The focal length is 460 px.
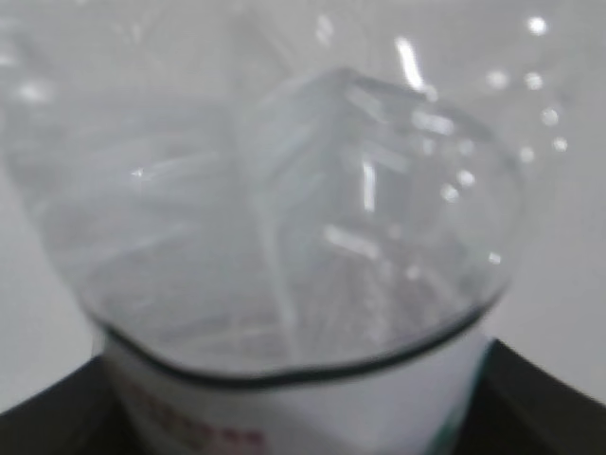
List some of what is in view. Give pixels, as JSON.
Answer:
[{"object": "bottle", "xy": [285, 218]}]

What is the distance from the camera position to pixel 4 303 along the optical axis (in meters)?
0.31

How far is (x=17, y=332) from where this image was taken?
1.005ft
